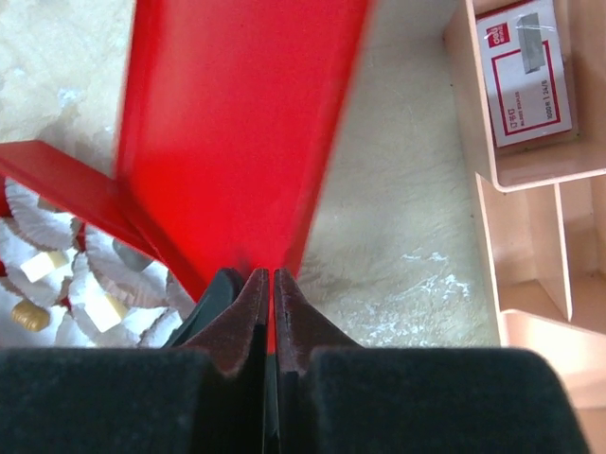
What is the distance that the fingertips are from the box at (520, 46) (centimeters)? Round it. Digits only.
18
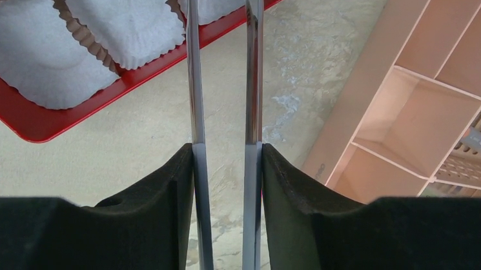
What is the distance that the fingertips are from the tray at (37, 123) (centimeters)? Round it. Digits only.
13
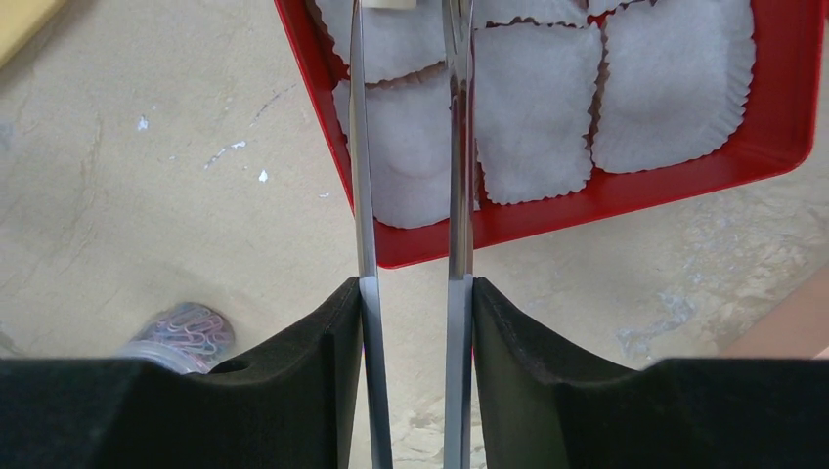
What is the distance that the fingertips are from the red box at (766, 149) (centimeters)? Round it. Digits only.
18
